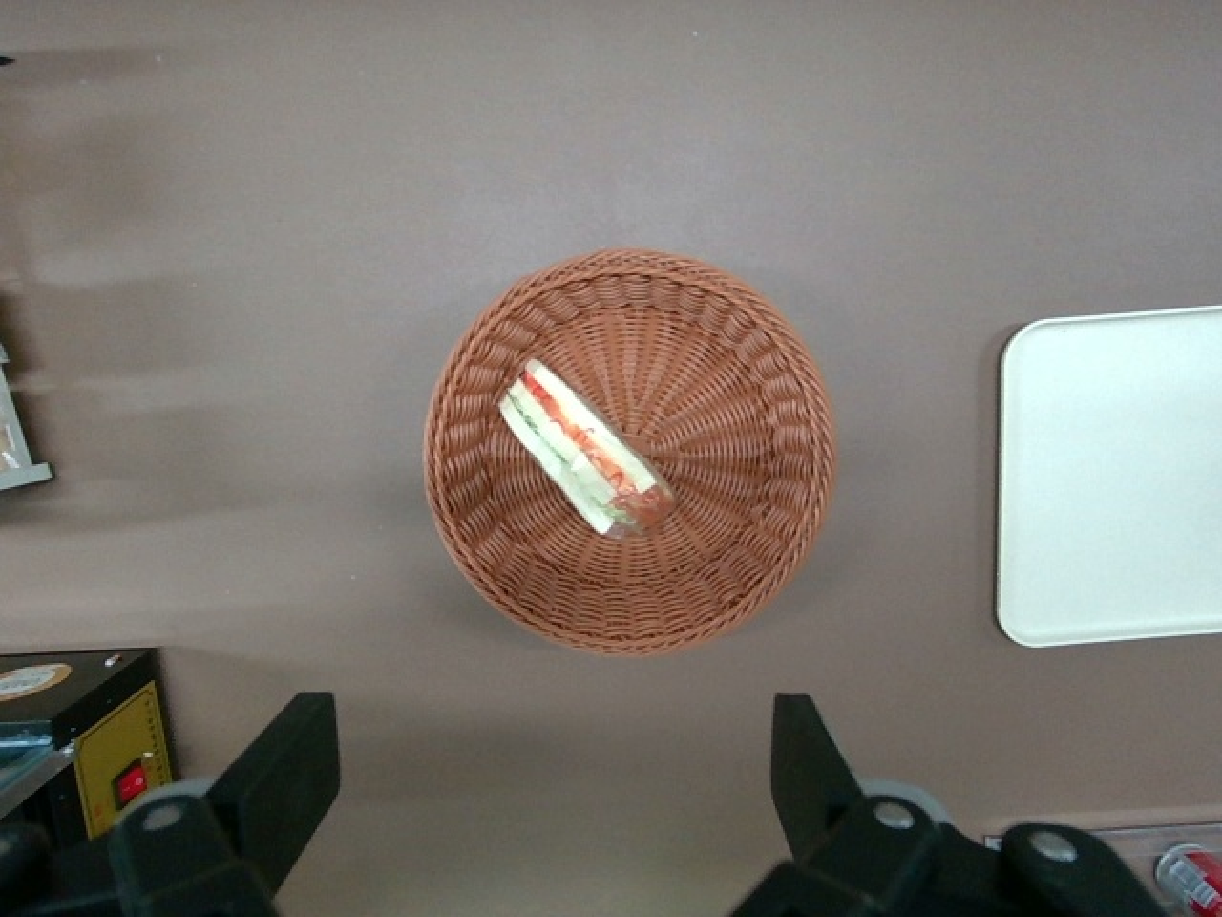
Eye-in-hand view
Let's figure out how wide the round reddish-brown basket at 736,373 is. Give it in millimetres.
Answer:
291 mm.
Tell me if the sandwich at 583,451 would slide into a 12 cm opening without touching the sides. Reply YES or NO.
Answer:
YES.
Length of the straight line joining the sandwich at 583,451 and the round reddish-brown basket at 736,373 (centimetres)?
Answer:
14.6 cm.
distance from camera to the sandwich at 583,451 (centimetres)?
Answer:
48.6 cm.
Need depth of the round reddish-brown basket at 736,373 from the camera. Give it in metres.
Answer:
0.558 m.
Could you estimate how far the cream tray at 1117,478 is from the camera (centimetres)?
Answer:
58.4 cm.
